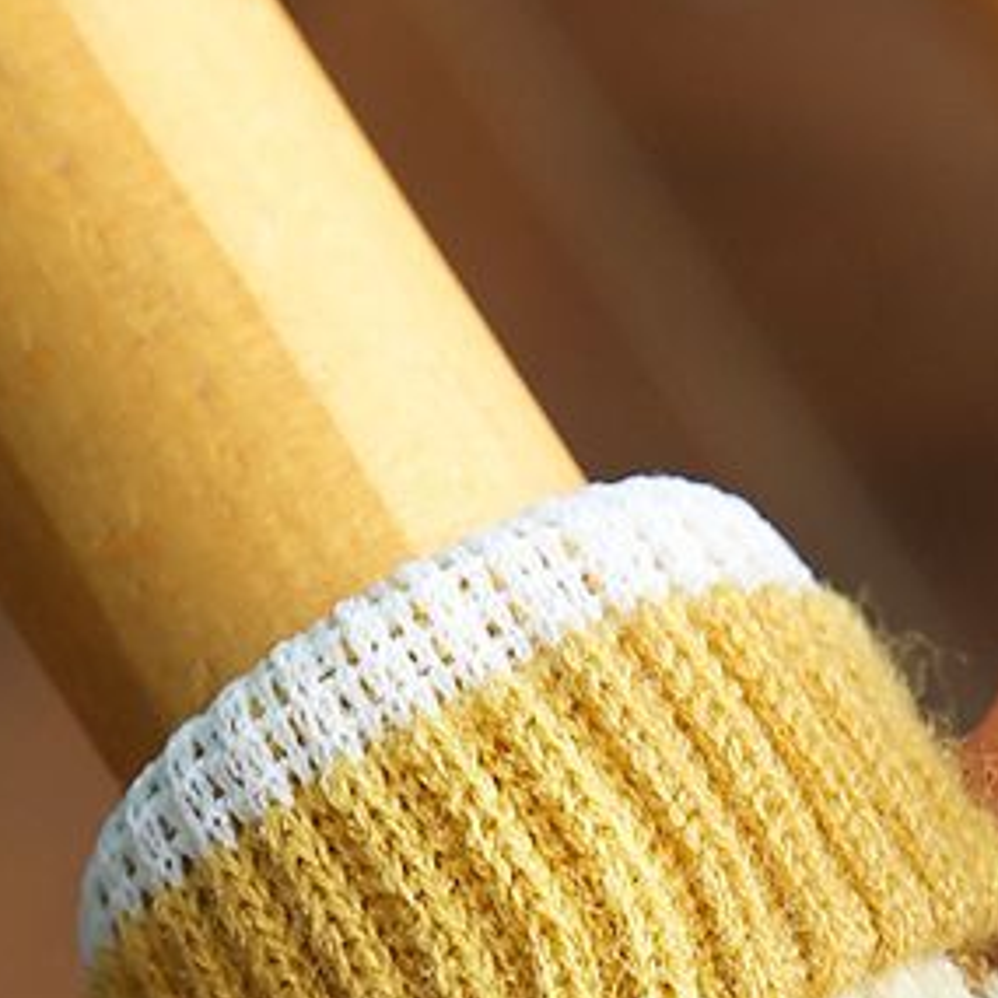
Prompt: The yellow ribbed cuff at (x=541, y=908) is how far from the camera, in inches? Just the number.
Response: 8.3

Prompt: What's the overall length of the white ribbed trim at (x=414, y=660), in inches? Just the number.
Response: 1.4

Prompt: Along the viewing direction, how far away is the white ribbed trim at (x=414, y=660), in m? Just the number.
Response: 0.211

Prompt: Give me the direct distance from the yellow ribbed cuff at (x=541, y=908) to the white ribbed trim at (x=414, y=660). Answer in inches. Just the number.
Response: 0.5

